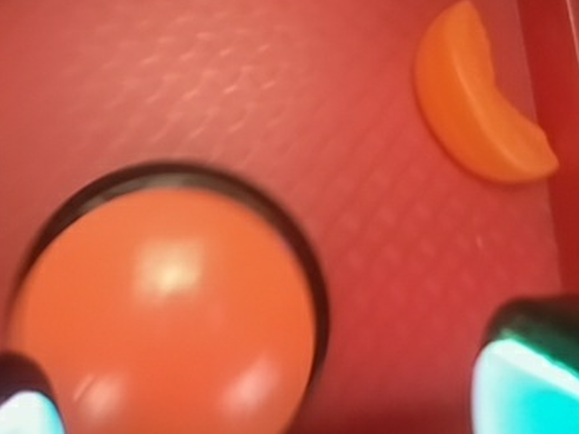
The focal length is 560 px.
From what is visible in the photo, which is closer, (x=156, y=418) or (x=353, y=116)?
(x=156, y=418)

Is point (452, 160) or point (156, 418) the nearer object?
point (156, 418)

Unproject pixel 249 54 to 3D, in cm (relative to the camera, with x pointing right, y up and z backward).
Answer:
(-1.2, 4.7, -15.9)

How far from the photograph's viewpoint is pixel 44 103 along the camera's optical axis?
0.497ft

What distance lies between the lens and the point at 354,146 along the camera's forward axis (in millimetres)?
161

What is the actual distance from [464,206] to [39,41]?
132 millimetres

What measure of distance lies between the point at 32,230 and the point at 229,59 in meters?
0.073

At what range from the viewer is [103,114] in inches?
6.04

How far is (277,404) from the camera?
0.128 metres

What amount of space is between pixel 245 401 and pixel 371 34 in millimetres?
109

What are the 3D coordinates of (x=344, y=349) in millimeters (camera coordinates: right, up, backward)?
(16, -37, -159)

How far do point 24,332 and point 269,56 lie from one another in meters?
0.098

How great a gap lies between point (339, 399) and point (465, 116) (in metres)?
0.086

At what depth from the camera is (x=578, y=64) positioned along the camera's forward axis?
15.7cm

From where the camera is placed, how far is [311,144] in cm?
16.0

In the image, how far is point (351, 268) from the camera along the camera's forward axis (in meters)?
0.160

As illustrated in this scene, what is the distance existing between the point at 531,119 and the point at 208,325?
0.375ft

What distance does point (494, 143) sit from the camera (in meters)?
0.149

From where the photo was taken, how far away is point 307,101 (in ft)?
0.525

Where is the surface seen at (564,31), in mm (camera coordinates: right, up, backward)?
(82, 55, -160)

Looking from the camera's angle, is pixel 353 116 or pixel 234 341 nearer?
pixel 234 341
